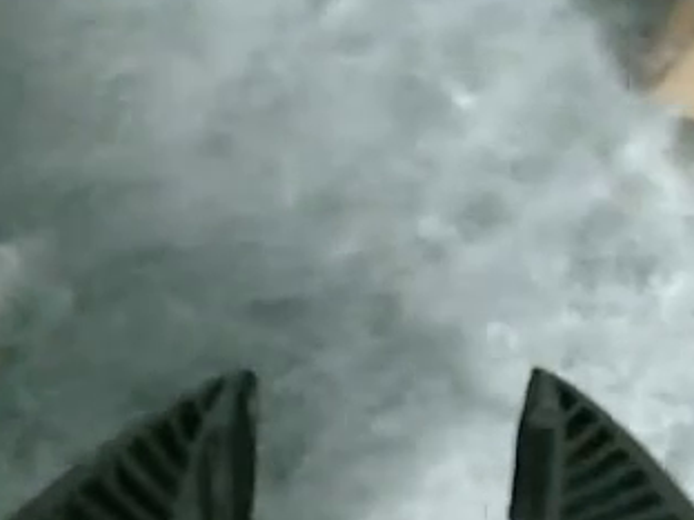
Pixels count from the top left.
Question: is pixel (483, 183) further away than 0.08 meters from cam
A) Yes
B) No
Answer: A

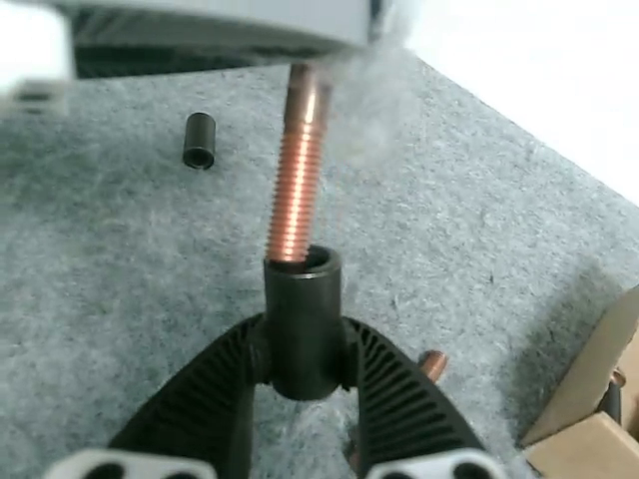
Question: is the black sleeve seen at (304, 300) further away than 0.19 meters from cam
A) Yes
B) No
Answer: B

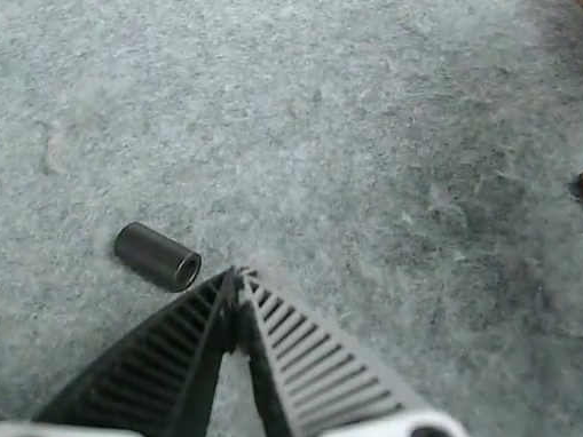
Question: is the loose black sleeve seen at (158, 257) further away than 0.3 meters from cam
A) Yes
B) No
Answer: B

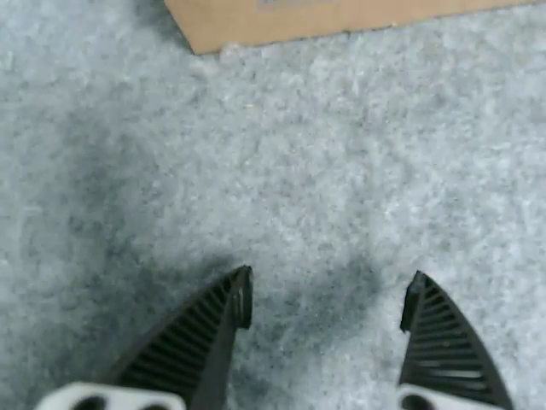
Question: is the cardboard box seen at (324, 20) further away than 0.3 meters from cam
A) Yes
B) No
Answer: B

